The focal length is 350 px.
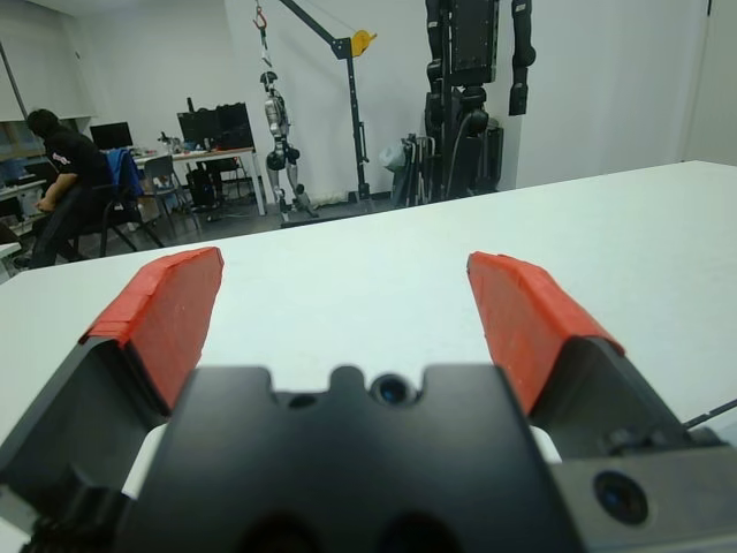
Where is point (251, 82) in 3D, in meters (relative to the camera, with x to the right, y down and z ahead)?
(-0.894, -1.934, 3.203)

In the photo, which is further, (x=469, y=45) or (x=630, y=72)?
(x=630, y=72)

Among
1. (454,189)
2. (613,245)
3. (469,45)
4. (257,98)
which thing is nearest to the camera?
(613,245)

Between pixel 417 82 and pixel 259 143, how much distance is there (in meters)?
1.630

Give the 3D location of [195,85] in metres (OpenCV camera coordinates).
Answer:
(-1.625, -2.181, 3.668)

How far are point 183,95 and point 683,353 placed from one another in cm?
454.5

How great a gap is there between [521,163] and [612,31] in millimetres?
1115

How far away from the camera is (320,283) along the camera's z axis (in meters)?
0.433

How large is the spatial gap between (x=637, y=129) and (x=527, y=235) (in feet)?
11.442

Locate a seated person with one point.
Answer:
(57, 150)

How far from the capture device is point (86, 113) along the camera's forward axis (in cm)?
386.8

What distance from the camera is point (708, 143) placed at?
8.611ft

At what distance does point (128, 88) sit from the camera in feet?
12.135

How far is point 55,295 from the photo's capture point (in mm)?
518

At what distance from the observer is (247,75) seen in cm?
318.1

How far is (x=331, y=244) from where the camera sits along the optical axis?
571 millimetres

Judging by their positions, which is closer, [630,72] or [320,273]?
[320,273]

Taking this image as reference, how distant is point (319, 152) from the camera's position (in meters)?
3.530
